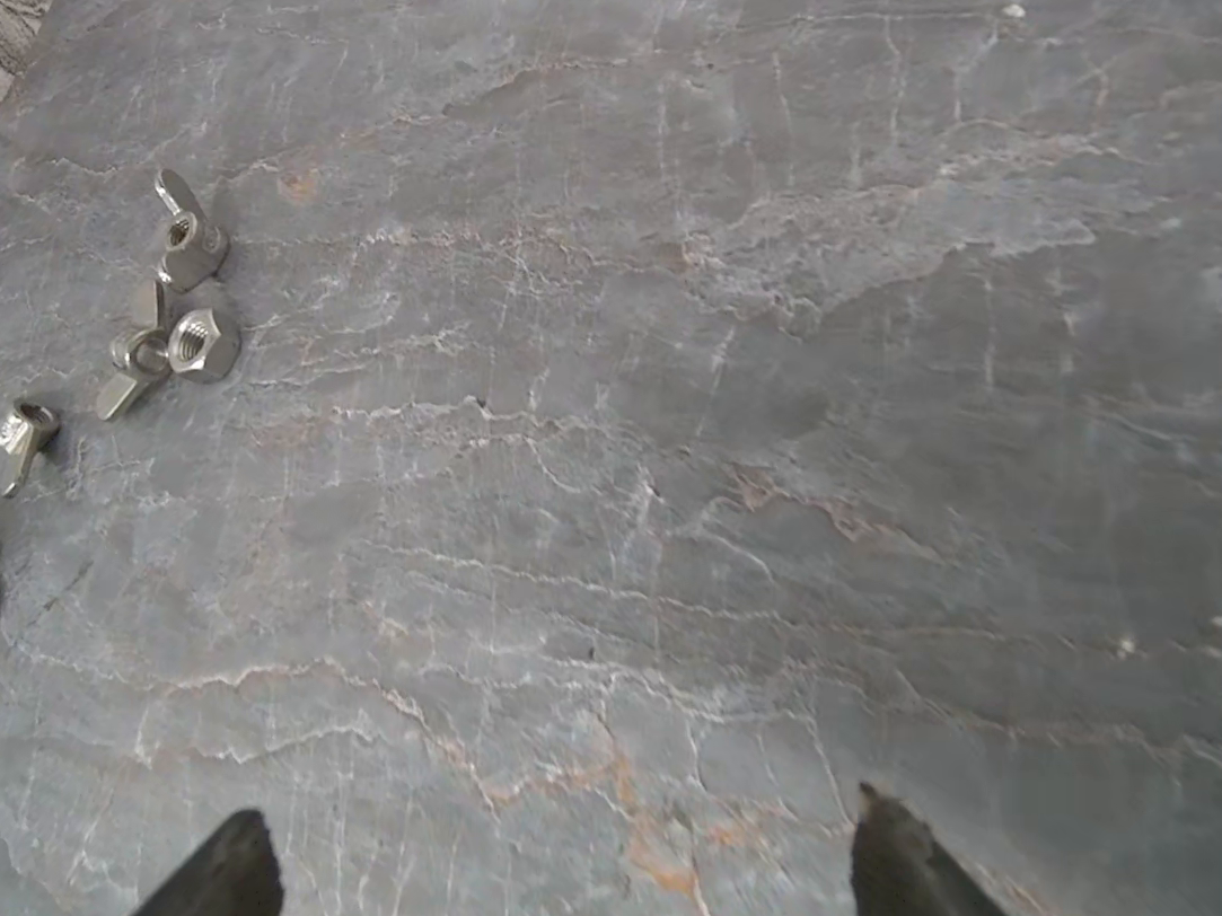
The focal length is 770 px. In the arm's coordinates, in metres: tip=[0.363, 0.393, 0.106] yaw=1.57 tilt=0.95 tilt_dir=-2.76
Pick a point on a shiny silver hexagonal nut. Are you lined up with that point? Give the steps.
Shiny silver hexagonal nut: at (205, 338)
Going straight down, the gripper lands at: (743, 808)
Gap right in the image: about -0.180 m
Gap up in the image: about 0.144 m
Image right, in the arm's axes = (cos(yaw), sin(yaw)) = (cos(1.57), sin(1.57)) = (0.001, 1.000)
Image up, in the arm's axes = (-sin(yaw), cos(yaw)) = (-1.000, 0.001)
Move = gap right * image right + gap up * image up = -0.180 * (0.001, 1.000) + 0.144 * (-1.000, 0.001) = (-0.144, -0.180) m
Target = tip + move = (0.363, 0.393) + (-0.144, -0.180) = (0.219, 0.213) m
Length of the move = sqrt((-0.144)^2 + (-0.180)^2) = 0.231 m
Lined up (within 0.02 m)? 0.231 >= 0.02, so no
